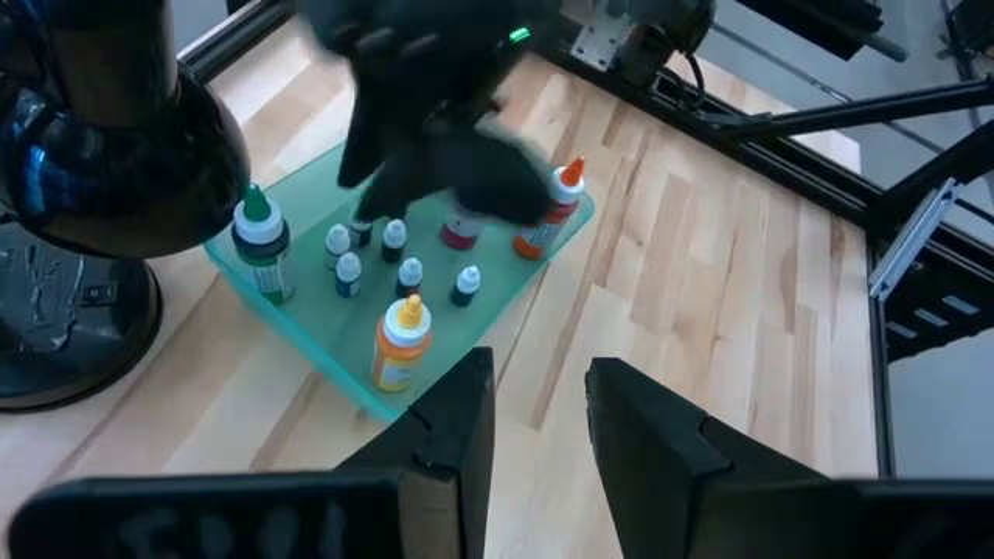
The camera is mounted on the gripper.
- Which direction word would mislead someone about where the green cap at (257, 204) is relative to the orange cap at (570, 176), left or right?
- right
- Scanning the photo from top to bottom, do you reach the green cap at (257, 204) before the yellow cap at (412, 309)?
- yes
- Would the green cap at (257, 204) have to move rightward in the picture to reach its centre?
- yes
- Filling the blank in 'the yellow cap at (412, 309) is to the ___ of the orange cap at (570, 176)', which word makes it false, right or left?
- right
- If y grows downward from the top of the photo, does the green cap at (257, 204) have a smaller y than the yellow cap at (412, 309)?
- yes
